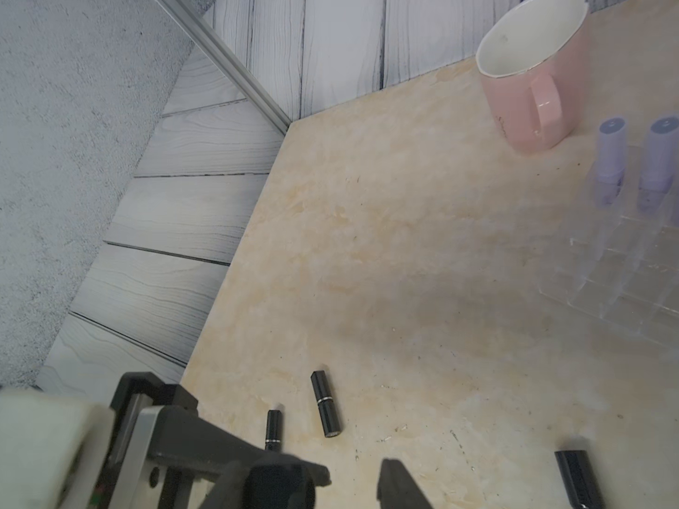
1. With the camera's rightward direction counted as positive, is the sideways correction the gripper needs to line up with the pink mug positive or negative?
Positive.
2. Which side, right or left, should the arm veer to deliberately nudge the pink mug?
Right.
